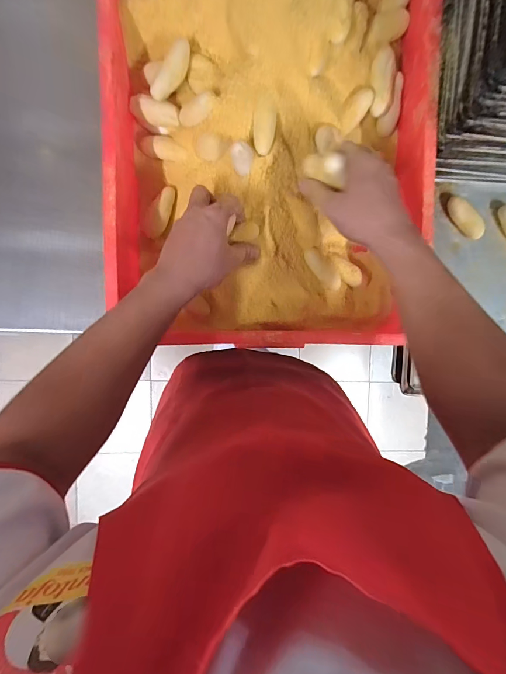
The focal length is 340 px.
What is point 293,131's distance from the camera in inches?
17.65

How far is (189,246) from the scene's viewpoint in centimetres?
37.0

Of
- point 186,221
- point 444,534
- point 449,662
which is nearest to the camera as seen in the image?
point 449,662

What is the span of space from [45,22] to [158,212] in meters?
0.425

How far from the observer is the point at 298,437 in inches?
11.51

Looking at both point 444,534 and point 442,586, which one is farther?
point 444,534

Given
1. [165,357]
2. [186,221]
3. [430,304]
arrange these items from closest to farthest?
[430,304], [186,221], [165,357]

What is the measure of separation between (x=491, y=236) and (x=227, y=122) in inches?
17.54

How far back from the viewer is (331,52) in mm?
438

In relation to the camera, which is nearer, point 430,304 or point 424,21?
point 430,304

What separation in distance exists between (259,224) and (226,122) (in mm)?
127

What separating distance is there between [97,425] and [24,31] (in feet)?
2.310

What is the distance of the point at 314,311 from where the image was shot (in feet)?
1.652

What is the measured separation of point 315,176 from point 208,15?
0.825ft

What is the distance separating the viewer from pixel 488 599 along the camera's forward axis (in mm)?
155

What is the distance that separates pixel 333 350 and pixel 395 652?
1.332m

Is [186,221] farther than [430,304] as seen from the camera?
Yes

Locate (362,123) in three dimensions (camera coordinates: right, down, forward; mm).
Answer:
(165, -322, 514)

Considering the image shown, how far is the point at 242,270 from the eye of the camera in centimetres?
45.8

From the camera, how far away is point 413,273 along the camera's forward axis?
0.334 m

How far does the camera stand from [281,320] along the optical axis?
1.577 feet

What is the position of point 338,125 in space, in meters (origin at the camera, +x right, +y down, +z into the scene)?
(0.119, -0.297, 0.479)

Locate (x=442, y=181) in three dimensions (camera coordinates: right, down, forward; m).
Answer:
(0.299, -0.245, 0.538)
